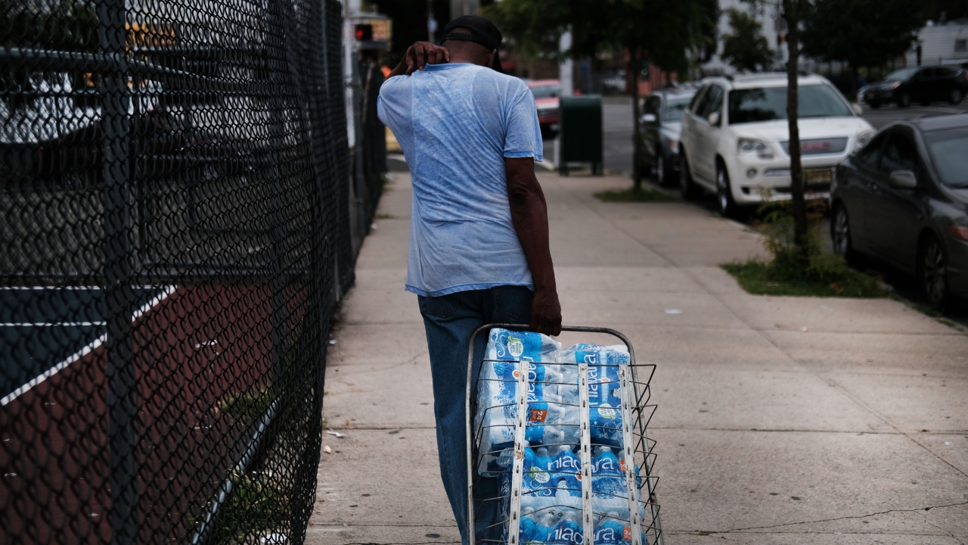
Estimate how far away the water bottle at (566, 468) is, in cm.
290.4
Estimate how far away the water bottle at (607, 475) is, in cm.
291.6
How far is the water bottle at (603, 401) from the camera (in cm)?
297.1
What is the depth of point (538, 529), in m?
2.869
